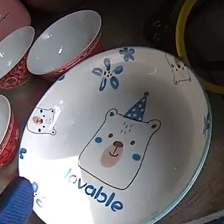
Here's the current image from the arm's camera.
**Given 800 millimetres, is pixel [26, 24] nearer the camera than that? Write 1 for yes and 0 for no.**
1

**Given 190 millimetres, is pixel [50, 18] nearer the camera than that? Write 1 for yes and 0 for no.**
0

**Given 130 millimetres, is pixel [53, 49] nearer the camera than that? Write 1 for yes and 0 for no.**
0

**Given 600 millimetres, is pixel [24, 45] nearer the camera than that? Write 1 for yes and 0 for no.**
1

